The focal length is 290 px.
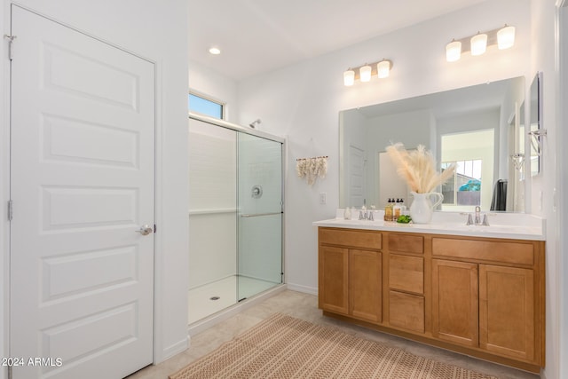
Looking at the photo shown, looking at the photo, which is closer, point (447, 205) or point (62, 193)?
point (62, 193)

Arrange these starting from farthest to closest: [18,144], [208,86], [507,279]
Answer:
[208,86] > [507,279] > [18,144]

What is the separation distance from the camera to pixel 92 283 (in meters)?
1.66

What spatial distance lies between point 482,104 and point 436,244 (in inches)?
50.8

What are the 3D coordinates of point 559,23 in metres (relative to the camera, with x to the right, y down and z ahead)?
(1.33, -0.80, 1.41)

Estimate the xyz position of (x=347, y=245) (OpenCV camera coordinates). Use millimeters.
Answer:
(550, 484, 2518)

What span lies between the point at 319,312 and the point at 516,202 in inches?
75.4

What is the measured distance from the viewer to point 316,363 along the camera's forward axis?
1.99 metres

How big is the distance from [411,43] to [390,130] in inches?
32.7

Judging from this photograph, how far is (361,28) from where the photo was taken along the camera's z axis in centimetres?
284

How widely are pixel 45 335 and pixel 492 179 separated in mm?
3180

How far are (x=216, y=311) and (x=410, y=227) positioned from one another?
1.86 metres

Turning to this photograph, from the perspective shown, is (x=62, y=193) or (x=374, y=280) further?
(x=374, y=280)

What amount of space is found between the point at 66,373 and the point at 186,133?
5.29ft

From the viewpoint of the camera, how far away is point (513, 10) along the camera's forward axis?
2.31m

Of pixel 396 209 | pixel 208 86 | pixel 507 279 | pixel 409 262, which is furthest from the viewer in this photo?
pixel 208 86

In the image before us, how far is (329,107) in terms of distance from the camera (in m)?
3.28

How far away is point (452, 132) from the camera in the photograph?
2.56 meters

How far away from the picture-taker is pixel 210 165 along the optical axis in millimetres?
3557

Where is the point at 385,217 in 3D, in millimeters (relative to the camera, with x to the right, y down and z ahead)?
(975, 264, 2787)

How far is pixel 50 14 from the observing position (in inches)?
59.3

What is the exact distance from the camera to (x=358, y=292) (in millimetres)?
2455

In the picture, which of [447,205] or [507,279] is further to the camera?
[447,205]
